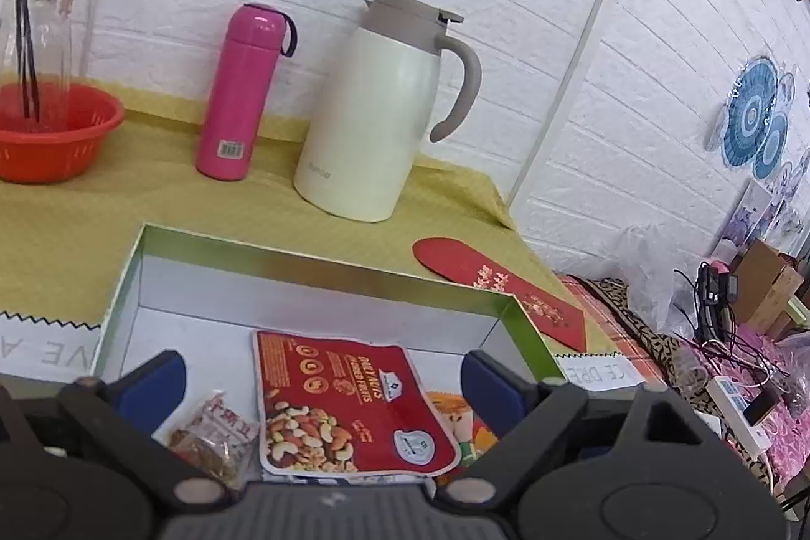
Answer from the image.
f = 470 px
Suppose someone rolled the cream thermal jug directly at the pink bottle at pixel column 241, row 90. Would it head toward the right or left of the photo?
Left.

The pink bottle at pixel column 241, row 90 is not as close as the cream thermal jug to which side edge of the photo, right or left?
Right.

